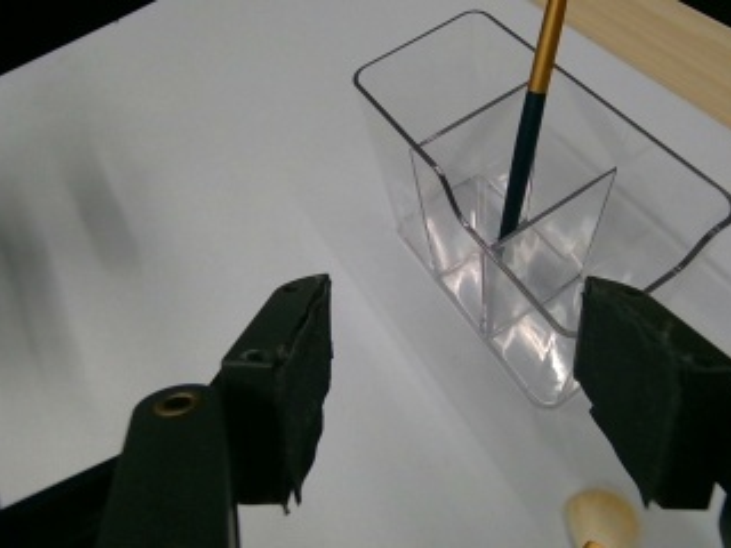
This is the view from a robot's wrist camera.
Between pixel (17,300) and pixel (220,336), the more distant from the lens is pixel (17,300).
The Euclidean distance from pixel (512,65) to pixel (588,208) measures 0.065 metres.
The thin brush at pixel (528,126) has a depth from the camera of 0.179 metres.
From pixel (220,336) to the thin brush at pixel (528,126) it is 0.185 metres.
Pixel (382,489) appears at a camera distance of 0.212 metres.
